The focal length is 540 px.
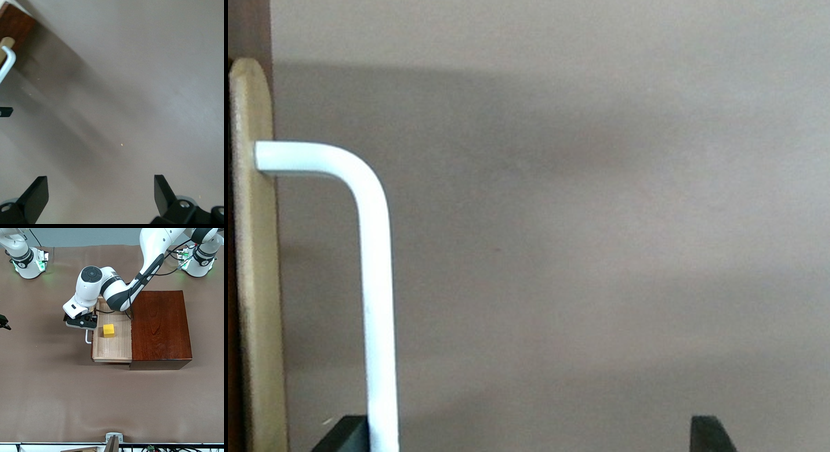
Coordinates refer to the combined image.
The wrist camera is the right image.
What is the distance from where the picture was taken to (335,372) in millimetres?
287

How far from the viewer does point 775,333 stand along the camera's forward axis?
1.128ft

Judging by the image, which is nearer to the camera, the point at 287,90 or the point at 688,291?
the point at 287,90

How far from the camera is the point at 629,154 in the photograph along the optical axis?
1.074 feet

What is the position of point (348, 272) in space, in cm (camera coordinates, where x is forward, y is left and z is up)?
(29.1, 9.6, -2.5)

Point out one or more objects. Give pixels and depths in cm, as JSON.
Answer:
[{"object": "white handle", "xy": [378, 331], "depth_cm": 13.5}]

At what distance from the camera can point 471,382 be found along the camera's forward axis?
0.990 ft

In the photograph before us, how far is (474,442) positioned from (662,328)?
0.431 ft

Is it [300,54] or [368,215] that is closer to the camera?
[368,215]

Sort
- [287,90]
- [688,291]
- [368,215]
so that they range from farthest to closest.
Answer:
1. [688,291]
2. [287,90]
3. [368,215]

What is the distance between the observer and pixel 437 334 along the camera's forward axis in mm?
299

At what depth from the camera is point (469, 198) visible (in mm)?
306

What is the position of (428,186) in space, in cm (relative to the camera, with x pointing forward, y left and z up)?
(30.2, 5.5, 2.2)

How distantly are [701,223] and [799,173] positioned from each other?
0.08 m

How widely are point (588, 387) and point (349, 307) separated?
144 millimetres

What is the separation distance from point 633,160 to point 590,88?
5.0 centimetres

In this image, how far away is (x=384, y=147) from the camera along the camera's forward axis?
29.8 centimetres

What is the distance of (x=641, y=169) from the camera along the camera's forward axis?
0.33 m
